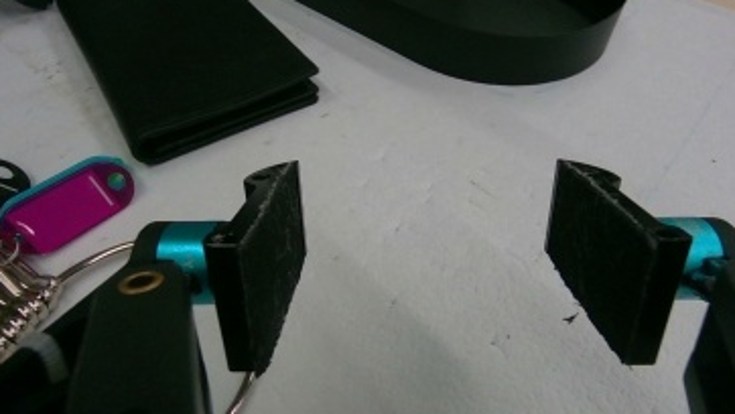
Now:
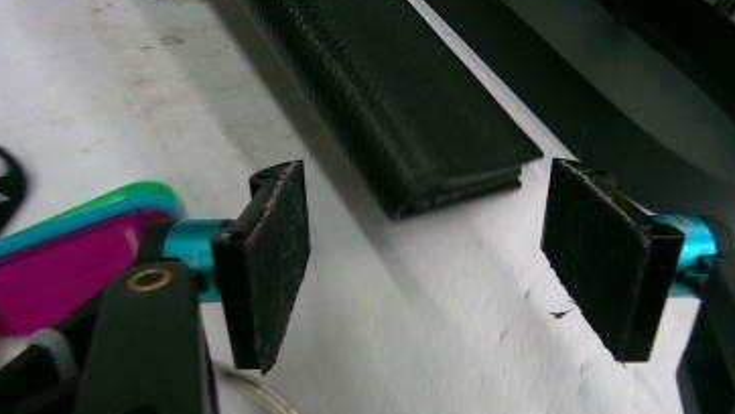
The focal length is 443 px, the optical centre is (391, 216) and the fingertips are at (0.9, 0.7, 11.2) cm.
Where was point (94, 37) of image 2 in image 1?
[52, 93]
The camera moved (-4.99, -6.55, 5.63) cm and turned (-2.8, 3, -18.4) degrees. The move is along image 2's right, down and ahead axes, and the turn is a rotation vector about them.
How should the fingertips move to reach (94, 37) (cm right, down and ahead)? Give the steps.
Match in image 1: (52, 93)
Lens distortion: small
Corrected for the turn = (52, 93) rotated by (2.8, -3, 18.4) degrees = (71, -48)
Shift in y = -48 − 37 = -85 px
Pixels from centre = -48 − 216 = -264 px
Depth = (focal length × move down − pixels from centre × move ahead) / shift = (443 × (-6.55) − (-264) × 5.63) / (-85) = (-2901.65 − (-1486.32)) / (-85) = -1415.33 / (-85) = 16.7 cm
Right of the camera ≈ -11.4 cm
Down from the camera ≈ -6.8 cm
Offset = (right, down, depth) − fingertips = (-11.4, -6.8, 16.7) − (0.9, 0.7, 11.2) = (-12.3, -7.5, 5.5) cm
Between the fingers? no
